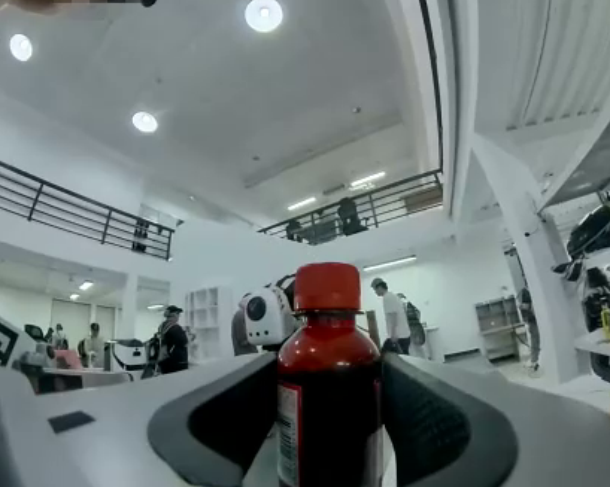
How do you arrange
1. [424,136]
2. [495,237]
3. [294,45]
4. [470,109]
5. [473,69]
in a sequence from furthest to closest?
1. [424,136]
2. [495,237]
3. [294,45]
4. [470,109]
5. [473,69]

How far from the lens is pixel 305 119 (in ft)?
16.21

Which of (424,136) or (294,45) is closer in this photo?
(294,45)

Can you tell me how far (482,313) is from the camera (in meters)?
3.66

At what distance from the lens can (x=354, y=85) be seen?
4.14 m

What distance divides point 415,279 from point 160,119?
21.938ft

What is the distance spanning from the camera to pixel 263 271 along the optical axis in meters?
3.24

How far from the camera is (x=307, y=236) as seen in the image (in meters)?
5.21

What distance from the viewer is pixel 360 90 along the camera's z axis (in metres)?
4.23

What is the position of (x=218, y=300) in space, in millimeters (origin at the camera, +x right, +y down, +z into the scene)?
(-1384, 890, 3473)

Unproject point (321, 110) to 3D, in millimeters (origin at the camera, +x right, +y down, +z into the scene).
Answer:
(320, -3035, 4744)

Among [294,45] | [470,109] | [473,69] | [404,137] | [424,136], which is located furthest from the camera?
[404,137]

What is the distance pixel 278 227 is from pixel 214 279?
7.704ft

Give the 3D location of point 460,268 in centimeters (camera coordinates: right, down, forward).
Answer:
(328.5, 53.8, 412.7)

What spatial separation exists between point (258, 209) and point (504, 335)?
796.3cm

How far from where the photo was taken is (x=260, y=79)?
155.18 inches

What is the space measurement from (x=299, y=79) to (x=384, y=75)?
174.6cm

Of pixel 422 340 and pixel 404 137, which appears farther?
pixel 404 137

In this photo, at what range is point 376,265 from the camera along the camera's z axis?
4.92 metres

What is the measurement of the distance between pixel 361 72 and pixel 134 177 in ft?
18.87

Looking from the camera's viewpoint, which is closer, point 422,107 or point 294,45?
point 294,45

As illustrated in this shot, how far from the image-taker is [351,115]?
16.046 feet

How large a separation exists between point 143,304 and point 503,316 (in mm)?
8126
